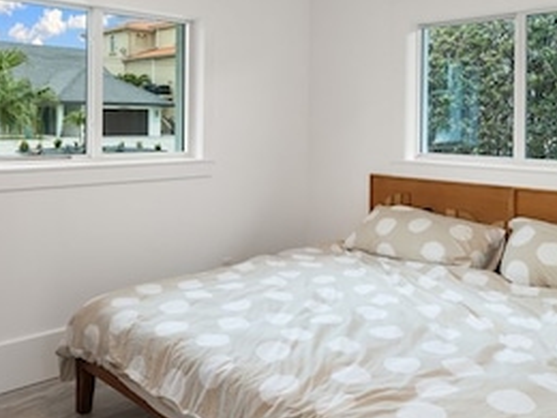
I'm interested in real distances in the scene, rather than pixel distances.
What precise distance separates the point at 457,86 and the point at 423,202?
0.77m

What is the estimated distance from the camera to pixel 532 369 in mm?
2042

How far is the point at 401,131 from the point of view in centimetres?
384

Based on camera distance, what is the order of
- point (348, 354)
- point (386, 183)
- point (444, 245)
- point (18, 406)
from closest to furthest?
point (348, 354) < point (18, 406) < point (444, 245) < point (386, 183)

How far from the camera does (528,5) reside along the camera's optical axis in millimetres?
3249

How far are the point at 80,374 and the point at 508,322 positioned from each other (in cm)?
186

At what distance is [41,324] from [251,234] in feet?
5.04

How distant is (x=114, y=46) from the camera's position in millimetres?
3318

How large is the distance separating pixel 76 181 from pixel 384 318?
5.74 feet

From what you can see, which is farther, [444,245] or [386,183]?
[386,183]

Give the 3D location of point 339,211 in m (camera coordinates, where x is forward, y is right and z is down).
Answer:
(4.26, 0.42, -0.01)

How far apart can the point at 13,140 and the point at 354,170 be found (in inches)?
89.4

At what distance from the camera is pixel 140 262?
3.45 metres

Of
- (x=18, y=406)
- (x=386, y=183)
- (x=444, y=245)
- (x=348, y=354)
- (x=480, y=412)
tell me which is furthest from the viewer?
(x=386, y=183)

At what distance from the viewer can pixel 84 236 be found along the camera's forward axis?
3171 millimetres

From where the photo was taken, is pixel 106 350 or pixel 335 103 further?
pixel 335 103

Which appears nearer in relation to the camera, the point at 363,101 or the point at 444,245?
the point at 444,245

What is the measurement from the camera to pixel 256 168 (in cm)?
404

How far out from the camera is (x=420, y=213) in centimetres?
356

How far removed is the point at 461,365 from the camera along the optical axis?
206 cm

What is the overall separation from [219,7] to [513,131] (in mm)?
1966

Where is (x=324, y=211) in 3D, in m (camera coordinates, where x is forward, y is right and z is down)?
(4.36, 0.32, -0.01)

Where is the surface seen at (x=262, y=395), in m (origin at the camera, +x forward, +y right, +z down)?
(1.88, -0.06, 0.56)
